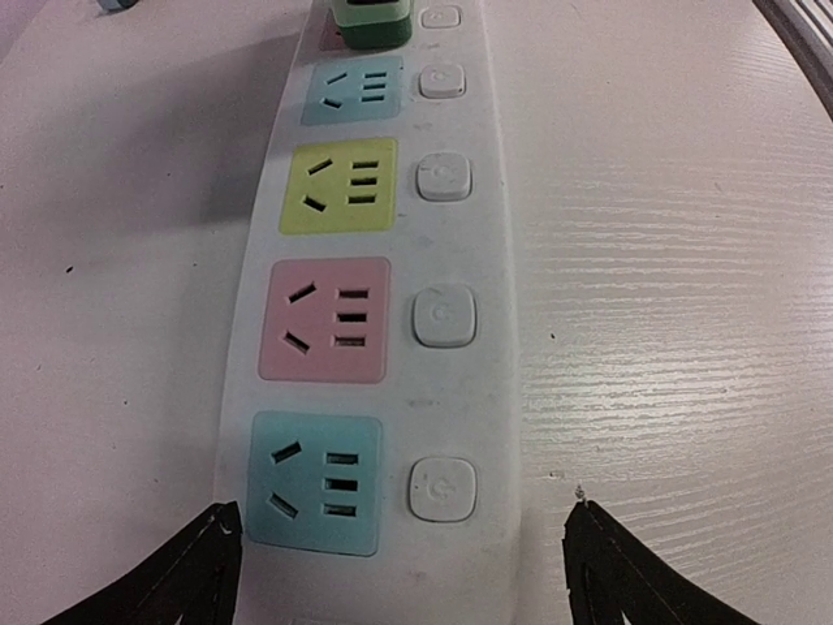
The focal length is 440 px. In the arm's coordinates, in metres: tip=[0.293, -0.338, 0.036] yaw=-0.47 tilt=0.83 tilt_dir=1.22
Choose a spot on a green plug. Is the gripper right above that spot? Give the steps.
Green plug: pixel (371, 25)
Spot straight below the gripper: (402, 533)
Offset right in the picture ~ -0.008 m
Offset up in the picture ~ 0.157 m
Picture right, in the arm's axes = (cos(yaw), sin(yaw)) = (cos(-0.47), sin(-0.47)) = (0.892, -0.453)
Picture up, in the arm's axes = (-sin(yaw), cos(yaw)) = (0.453, 0.892)
Move = offset right * picture right + offset up * picture up = -0.008 * (0.892, -0.453) + 0.157 * (0.453, 0.892) = (0.064, 0.144) m
Goal = tip + move = (0.293, -0.338) + (0.064, 0.144) = (0.357, -0.194) m
Distance to move = sqrt(0.064**2 + 0.144**2) = 0.158 m
Lined up (within 0.02 m)? 0.158 >= 0.02, so no
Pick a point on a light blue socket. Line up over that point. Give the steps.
Light blue socket: pixel (307, 456)
Spot straight below the gripper: (402, 533)
Offset right in the picture ~ -0.023 m
Offset up in the picture ~ 0.019 m
Picture right, in the arm's axes = (cos(yaw), sin(yaw)) = (cos(-0.47), sin(-0.47)) = (0.892, -0.453)
Picture up, in the arm's axes = (-sin(yaw), cos(yaw)) = (0.453, 0.892)
Move = offset right * picture right + offset up * picture up = -0.023 * (0.892, -0.453) + 0.019 * (0.453, 0.892) = (-0.012, 0.027) m
Goal = tip + move = (0.293, -0.338) + (-0.012, 0.027) = (0.281, -0.311) m
Distance to move = sqrt((-0.012)**2 + 0.027**2) = 0.030 m
Already lined up (within 0.02 m)? 0.030 >= 0.02, so no
